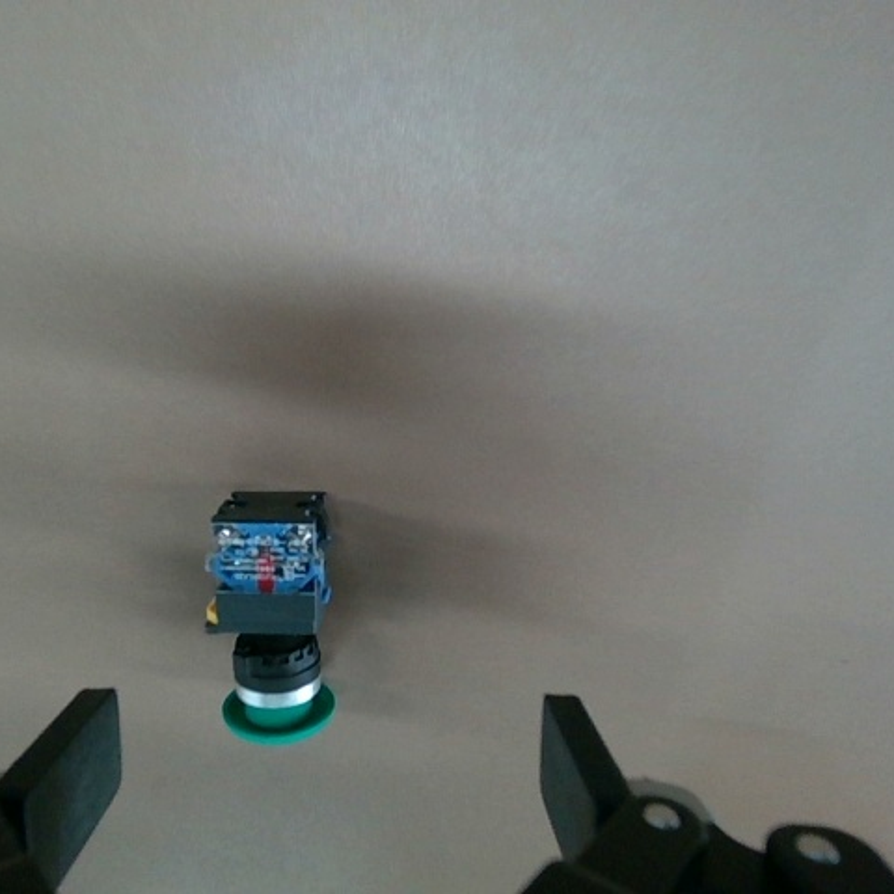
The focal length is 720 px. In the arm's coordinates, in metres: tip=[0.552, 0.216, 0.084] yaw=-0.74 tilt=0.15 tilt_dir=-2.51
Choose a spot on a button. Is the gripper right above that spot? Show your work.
Button: at (274, 615)
Where the gripper would land: (358, 555)
Error right in the picture ~ -0.025 m
Error up in the picture ~ -0.008 m
Picture right, in the arm's axes = (cos(yaw), sin(yaw)) = (cos(-0.74), sin(-0.74)) = (0.738, -0.674)
Picture up, in the arm's axes = (-sin(yaw), cos(yaw)) = (0.674, 0.738)
Move = error right * picture right + error up * picture up = -0.025 * (0.738, -0.674) + (-0.008) * (0.674, 0.738) = (-0.024, 0.011) m
Target = tip + move = (0.552, 0.216) + (-0.024, 0.011) = (0.528, 0.227) m
Length of the move = sqrt((-0.024)**2 + 0.011**2) = 0.026 m
Lined up (within 0.02 m)? 0.026 >= 0.02, so no
